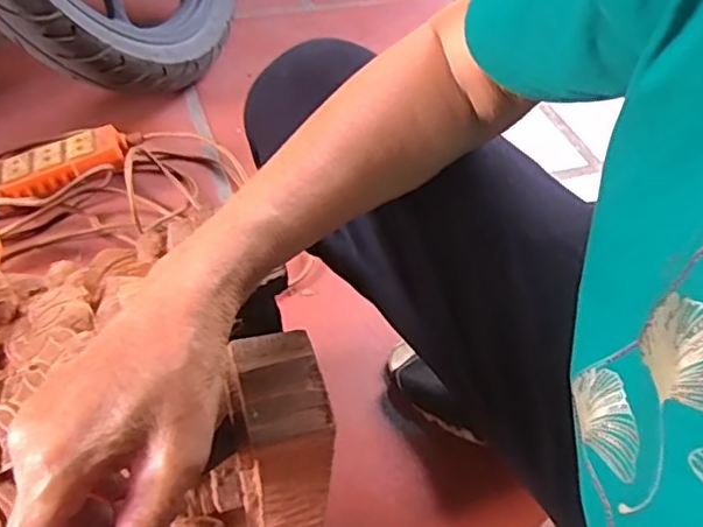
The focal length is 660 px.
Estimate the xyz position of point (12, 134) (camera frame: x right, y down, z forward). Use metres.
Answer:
(-0.458, -0.174, 0.895)

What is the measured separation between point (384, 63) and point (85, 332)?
0.226 meters

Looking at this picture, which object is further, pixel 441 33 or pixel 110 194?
pixel 110 194

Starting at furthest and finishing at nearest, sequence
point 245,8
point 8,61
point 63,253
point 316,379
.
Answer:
point 245,8
point 8,61
point 63,253
point 316,379

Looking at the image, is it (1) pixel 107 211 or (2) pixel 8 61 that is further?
(2) pixel 8 61

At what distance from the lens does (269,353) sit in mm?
357

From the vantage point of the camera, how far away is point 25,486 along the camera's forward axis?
0.242 m

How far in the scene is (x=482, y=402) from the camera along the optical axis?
0.422m

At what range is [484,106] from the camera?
1.208 ft

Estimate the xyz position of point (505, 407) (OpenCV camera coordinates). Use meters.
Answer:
(0.097, 0.091, 0.419)

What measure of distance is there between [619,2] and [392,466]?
1.564 feet

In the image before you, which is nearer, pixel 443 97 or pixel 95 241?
pixel 443 97

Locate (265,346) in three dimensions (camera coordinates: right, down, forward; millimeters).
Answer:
(-47, 45, 359)

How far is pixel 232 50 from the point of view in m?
1.083

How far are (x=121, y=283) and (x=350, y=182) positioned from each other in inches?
6.02

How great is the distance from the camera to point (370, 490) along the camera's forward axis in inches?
24.19

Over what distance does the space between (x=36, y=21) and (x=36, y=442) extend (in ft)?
2.069

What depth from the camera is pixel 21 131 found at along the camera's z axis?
0.898m

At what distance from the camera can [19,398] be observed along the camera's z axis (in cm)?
36.4

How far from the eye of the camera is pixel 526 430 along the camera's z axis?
0.412 metres

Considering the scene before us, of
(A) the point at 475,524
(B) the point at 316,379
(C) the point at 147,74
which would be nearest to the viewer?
(B) the point at 316,379

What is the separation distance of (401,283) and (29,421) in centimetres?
24.2

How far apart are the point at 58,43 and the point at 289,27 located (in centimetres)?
48.7
